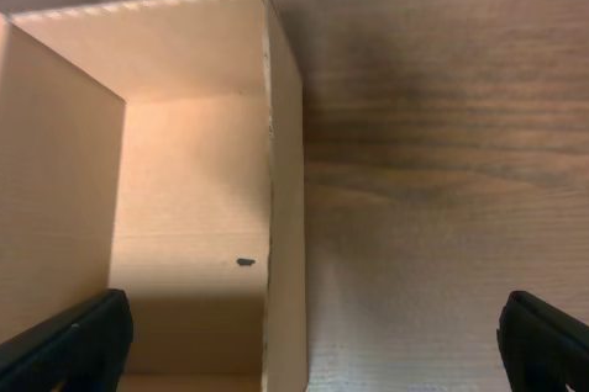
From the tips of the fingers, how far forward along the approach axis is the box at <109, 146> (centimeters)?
17.9

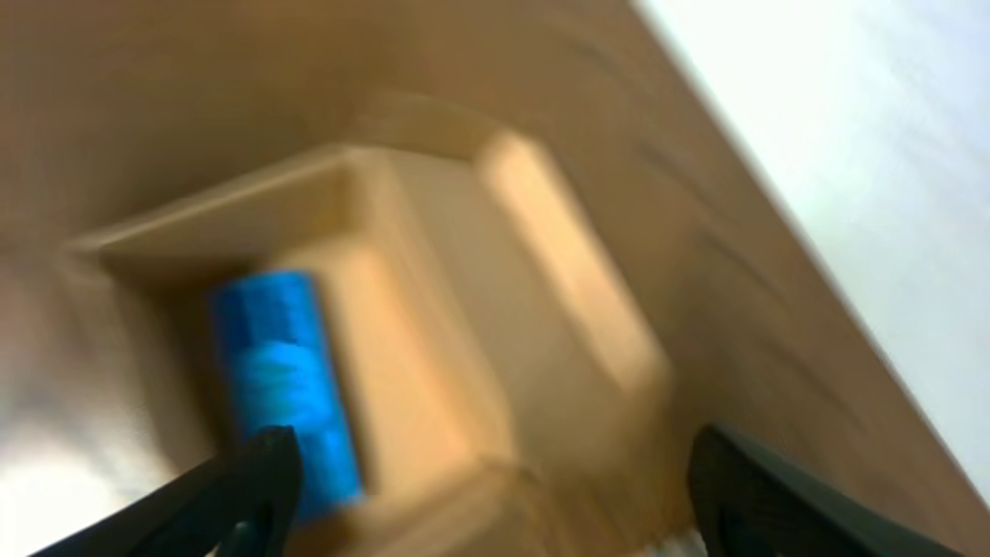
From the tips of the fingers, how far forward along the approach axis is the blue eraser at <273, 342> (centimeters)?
18.1

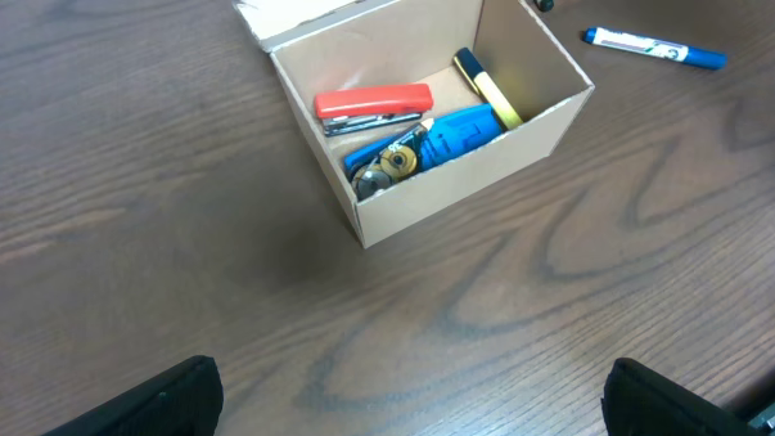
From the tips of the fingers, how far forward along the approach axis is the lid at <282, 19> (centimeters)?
38.8

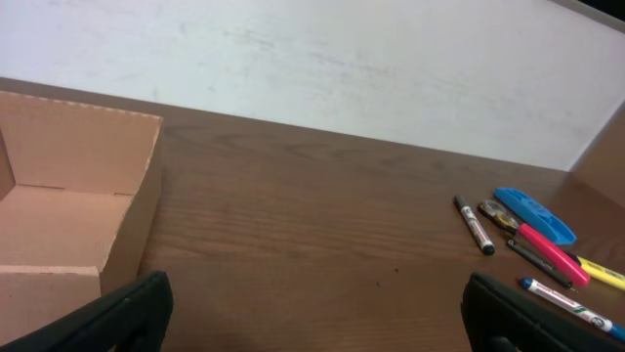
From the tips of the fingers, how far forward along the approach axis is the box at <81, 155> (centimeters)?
21.3

